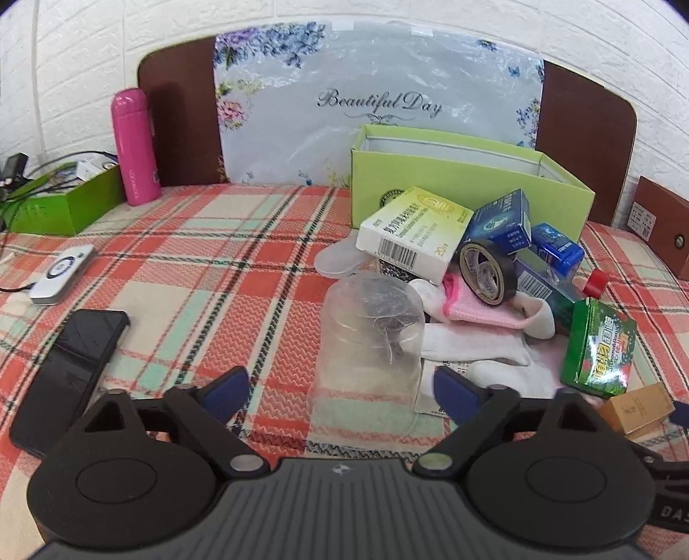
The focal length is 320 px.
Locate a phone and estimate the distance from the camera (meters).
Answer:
[69,366], 0.173 meters

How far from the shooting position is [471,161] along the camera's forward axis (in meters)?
0.40

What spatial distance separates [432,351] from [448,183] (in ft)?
0.62

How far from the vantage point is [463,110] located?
369 millimetres

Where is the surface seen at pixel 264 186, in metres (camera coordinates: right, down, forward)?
(-0.113, -0.157, 0.450)

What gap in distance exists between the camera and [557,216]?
0.927ft

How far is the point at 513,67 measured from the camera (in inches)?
12.40

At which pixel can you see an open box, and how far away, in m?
(470,190), 0.288 m

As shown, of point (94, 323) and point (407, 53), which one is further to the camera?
point (407, 53)

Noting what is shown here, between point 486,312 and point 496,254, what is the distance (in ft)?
0.13

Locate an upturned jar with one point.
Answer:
[370,332]

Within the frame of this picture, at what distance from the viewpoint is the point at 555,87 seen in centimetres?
31.6

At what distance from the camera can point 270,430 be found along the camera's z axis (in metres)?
0.16

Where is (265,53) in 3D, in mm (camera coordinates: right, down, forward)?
(-104, -332, 347)

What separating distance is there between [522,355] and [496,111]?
0.37m

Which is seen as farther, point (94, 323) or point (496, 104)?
point (496, 104)

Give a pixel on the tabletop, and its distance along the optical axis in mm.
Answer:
(215, 241), 318 mm

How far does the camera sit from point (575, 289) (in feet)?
0.68

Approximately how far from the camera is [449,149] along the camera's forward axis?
0.40 meters

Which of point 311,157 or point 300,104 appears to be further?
point 311,157

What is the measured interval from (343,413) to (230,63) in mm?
465
